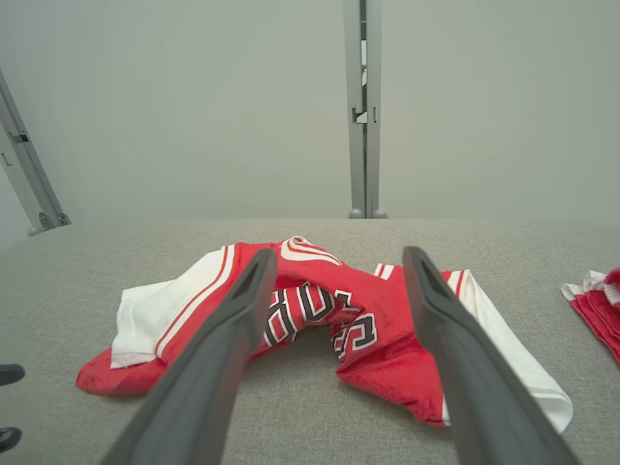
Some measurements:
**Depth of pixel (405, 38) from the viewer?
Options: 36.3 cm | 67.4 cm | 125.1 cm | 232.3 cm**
67.4 cm

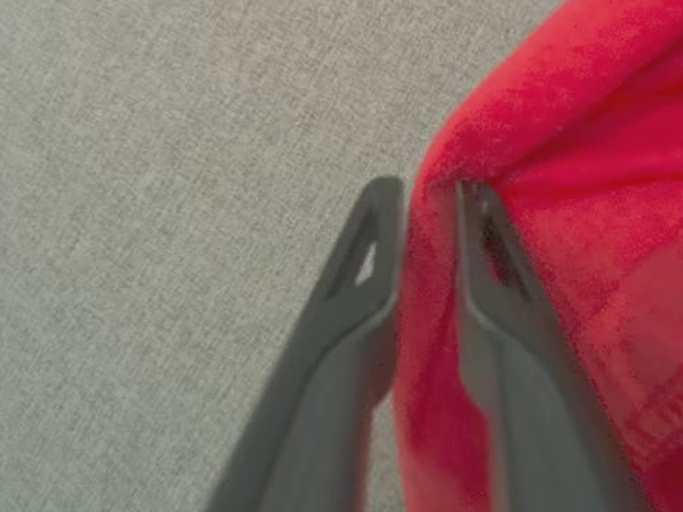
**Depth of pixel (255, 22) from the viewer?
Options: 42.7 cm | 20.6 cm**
20.6 cm

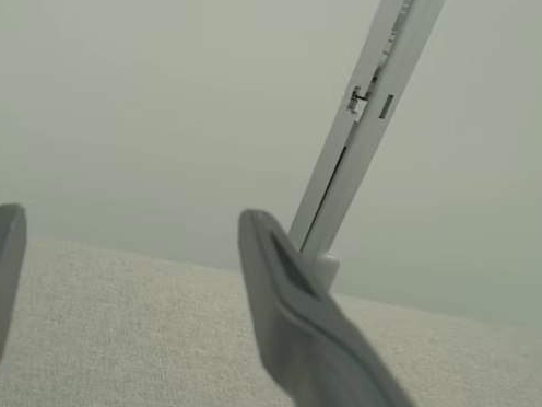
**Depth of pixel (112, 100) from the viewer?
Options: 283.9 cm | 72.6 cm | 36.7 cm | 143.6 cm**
72.6 cm

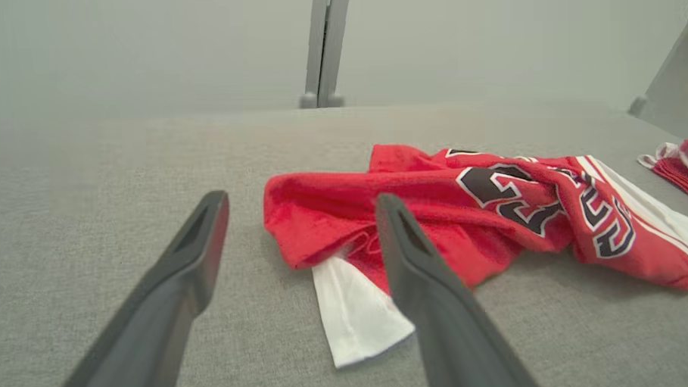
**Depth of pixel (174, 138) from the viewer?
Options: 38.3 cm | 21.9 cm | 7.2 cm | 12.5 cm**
38.3 cm

